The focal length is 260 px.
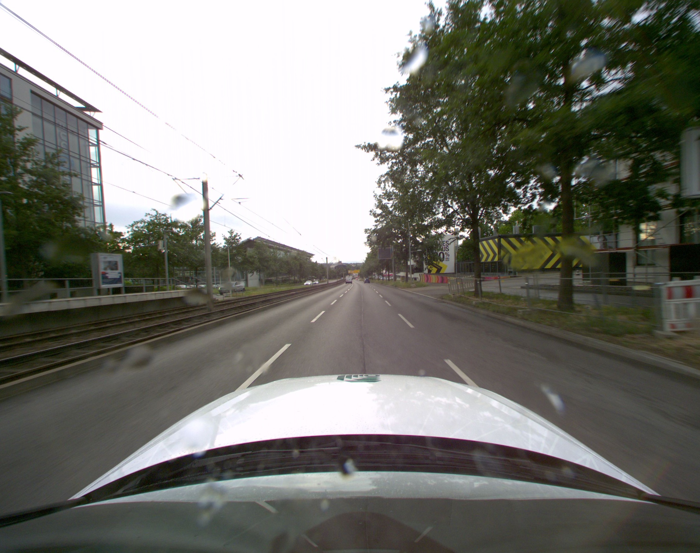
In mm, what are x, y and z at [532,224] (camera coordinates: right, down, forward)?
(7785, -2203, 11500)

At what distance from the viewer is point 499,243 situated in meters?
41.0

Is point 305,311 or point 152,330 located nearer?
point 152,330

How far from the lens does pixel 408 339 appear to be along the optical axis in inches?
251

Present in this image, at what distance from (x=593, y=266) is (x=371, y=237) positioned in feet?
84.9

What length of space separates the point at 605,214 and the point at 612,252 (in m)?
5.98

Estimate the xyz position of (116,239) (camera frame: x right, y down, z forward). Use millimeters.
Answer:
(-25954, -3759, 28563)

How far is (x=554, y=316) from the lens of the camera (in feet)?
24.9

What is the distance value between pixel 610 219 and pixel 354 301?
41.4 ft

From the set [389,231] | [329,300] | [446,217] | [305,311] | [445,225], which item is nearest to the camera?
[305,311]

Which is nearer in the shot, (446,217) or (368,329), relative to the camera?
(368,329)

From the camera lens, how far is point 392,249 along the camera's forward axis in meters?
48.0

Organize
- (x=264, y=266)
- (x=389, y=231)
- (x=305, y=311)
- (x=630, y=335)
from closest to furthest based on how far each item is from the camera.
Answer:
(x=630, y=335) < (x=305, y=311) < (x=389, y=231) < (x=264, y=266)

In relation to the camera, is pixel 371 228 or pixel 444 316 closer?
pixel 444 316

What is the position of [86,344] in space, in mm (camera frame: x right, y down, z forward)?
(-7143, 1837, 6971)

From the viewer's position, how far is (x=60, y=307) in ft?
33.1

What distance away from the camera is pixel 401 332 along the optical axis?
7098 millimetres

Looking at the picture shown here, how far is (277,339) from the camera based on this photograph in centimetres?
657

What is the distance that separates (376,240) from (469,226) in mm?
20638

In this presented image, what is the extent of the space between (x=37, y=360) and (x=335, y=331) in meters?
6.70

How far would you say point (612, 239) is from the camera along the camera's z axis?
52.6ft

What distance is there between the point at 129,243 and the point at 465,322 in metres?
35.9

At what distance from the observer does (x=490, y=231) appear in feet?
183
